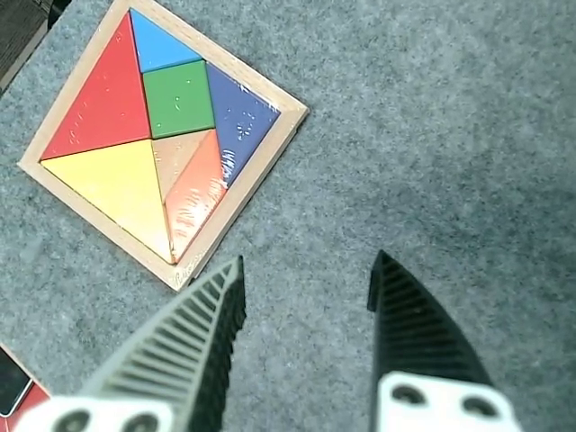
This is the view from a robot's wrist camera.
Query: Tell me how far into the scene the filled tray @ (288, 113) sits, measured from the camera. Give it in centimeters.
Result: around 20.3 cm
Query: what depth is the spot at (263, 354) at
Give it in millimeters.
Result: around 219 mm
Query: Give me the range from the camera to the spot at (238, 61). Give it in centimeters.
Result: around 20.6 cm
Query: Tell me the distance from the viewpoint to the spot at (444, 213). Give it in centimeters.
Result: around 20.2 cm
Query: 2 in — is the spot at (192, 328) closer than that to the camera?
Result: no
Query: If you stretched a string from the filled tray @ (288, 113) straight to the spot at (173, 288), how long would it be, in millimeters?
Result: around 111 mm
